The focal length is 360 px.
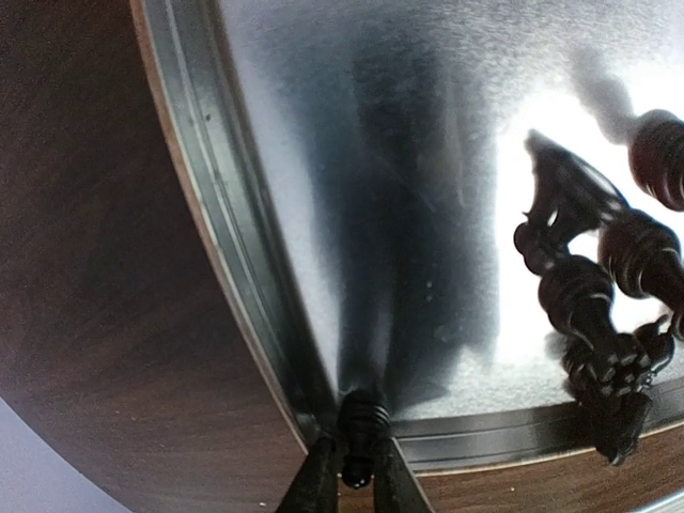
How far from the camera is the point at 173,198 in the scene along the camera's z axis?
0.076 m

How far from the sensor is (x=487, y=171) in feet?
0.212

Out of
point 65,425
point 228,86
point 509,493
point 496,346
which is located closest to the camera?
point 228,86

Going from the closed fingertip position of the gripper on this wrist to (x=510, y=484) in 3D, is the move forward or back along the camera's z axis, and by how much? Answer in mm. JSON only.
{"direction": "forward", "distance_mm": 29}

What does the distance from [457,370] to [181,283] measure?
0.077m

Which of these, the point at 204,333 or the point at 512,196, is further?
the point at 204,333

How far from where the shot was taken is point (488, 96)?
58mm

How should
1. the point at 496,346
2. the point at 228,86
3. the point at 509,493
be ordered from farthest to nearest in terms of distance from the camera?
the point at 509,493, the point at 496,346, the point at 228,86

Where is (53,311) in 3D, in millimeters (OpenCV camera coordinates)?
(-114, 17, 105)

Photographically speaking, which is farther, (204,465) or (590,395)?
(204,465)

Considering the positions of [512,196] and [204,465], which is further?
[204,465]

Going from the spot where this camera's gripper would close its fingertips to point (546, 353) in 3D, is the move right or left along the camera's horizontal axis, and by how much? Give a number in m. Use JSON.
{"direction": "right", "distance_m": 0.050}

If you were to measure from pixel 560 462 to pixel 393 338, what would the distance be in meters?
0.096

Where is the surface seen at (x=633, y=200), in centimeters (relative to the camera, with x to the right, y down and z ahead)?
(6.2, -1.5, 6.2)

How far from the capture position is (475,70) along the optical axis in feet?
0.182

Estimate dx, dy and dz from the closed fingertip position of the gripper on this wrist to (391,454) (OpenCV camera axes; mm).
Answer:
(9, -7, -13)

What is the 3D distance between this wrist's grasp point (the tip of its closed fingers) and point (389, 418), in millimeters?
16

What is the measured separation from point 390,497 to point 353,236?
2.19 inches

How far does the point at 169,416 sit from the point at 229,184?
10.7 cm

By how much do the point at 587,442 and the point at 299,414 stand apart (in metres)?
0.085

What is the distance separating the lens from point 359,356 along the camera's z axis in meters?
0.091

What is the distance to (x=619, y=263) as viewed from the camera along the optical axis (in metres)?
0.062

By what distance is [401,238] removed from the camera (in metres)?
0.074

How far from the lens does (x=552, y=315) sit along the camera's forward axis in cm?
7.0

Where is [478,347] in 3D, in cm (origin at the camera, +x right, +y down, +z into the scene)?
(3.2, 2.0, 8.6)

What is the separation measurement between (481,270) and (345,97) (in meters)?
0.046

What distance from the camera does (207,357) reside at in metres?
0.101
